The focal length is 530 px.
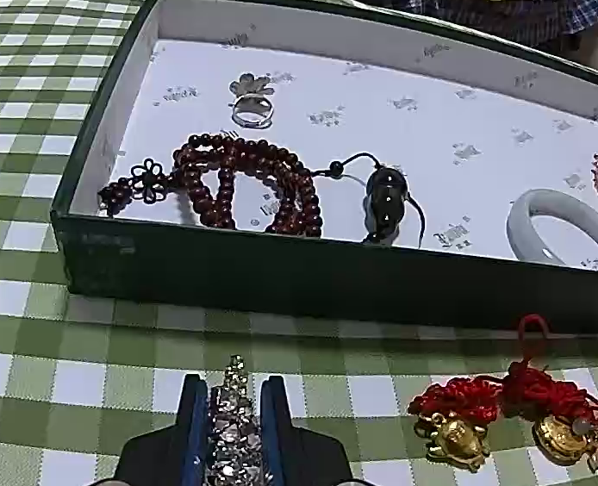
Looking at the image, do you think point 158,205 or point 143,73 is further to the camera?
point 143,73

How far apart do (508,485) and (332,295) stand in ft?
0.270

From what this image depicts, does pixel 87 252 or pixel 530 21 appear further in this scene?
pixel 530 21

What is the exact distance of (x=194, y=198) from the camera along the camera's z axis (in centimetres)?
19.4

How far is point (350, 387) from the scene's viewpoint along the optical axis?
0.513ft

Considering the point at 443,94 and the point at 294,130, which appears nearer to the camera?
the point at 294,130

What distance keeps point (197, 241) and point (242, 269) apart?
0.017m

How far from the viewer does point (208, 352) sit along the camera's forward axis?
0.155 meters

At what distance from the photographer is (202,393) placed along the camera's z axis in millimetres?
110

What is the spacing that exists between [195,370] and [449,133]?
0.651 ft

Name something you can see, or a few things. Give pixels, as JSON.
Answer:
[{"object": "black cord", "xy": [384, 211]}, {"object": "silver ring", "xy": [253, 109]}, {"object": "long sparkly clip", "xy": [233, 448]}]

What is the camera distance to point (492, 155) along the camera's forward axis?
0.902 feet

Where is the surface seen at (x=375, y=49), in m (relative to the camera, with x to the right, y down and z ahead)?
(0.050, -0.122, 0.319)

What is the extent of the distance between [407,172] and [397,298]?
0.306 ft

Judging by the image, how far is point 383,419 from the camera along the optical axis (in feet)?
0.494

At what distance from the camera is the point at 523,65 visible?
33.1cm

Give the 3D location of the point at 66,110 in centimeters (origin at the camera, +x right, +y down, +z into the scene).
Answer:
(-11.0, -6.5, 23.2)

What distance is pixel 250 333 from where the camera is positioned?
0.535 ft
